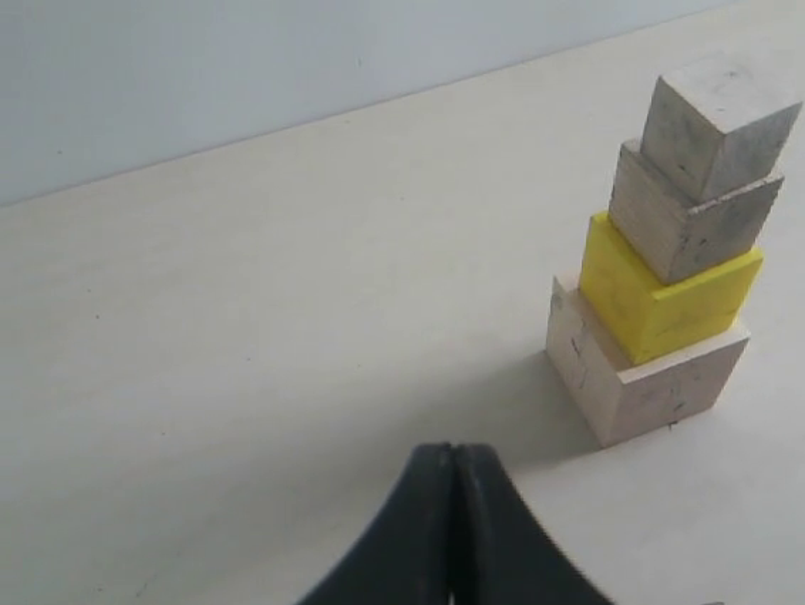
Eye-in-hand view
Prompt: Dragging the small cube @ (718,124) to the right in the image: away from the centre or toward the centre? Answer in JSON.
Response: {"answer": "away from the centre"}

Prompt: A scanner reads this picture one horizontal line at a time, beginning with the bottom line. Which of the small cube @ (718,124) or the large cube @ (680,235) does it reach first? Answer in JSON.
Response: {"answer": "the large cube"}

